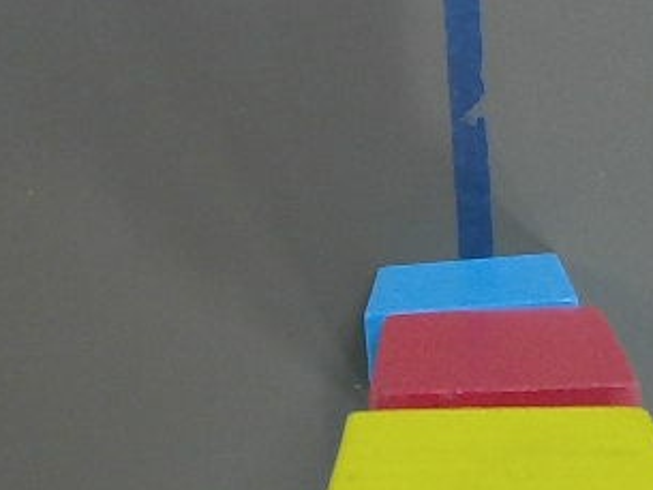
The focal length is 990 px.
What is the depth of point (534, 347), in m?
0.201
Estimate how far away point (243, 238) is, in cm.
27.9
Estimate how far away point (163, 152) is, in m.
0.278
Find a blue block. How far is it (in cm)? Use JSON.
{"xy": [529, 281], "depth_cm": 24.7}
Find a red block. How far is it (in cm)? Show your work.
Position in the image: (519, 356)
Edges: (377, 358), (625, 356)
Size in the image = sqrt((625 - 377)**2 + (358 - 356)**2) = 248 px
Real size ~ 4.9 cm
Depth = focal length * real size / size in the image = 990 * 4.9 / 248 = 19.6 cm
